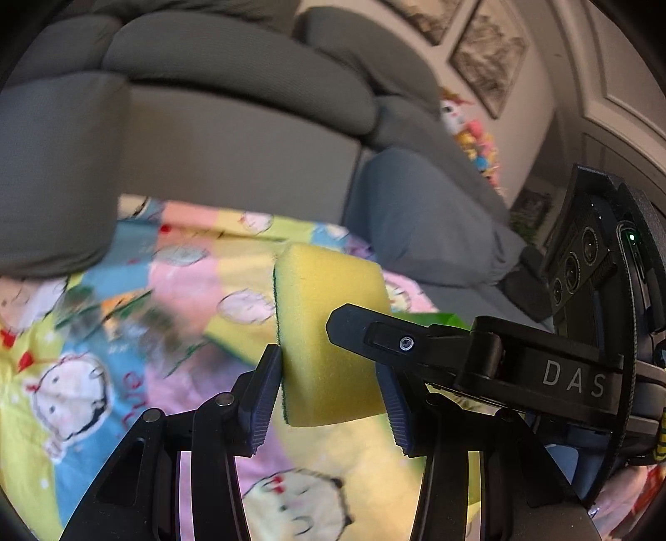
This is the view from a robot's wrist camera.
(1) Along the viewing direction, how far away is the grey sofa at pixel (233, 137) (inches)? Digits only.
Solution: 18.3
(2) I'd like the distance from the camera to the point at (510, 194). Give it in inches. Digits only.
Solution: 65.5
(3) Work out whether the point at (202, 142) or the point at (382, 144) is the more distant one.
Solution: point at (382, 144)
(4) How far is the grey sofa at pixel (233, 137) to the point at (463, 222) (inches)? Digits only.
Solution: 27.9
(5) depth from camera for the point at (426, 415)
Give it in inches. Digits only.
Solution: 2.6
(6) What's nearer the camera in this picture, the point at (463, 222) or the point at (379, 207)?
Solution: point at (379, 207)
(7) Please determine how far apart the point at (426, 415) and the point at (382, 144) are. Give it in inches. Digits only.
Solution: 29.4
